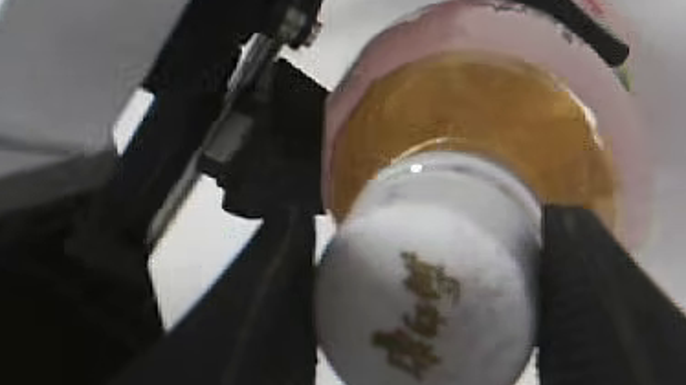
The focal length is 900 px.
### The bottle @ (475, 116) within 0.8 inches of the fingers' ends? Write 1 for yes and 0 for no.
0

